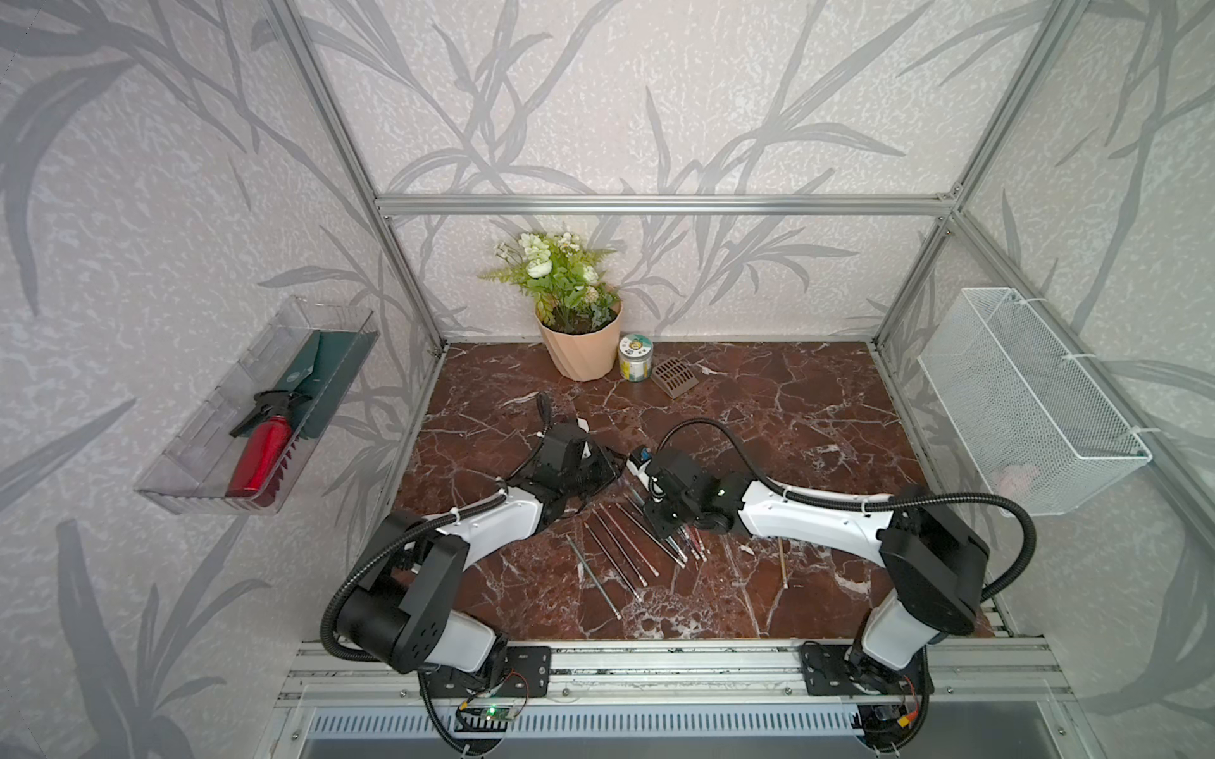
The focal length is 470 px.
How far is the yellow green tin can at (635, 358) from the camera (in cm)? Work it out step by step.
True span ≈ 11.5 cm
Edges: (635, 334), (635, 382)
Span in the image = 382 − 334 = 48 px
Depth = focal length × true span / span in the image = 470 × 11.5 / 48 = 112.6 cm
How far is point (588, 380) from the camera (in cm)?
113.9
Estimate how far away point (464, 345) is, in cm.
124.6
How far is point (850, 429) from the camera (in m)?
1.059
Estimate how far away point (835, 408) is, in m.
1.094
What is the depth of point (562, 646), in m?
0.784
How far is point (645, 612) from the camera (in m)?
0.811
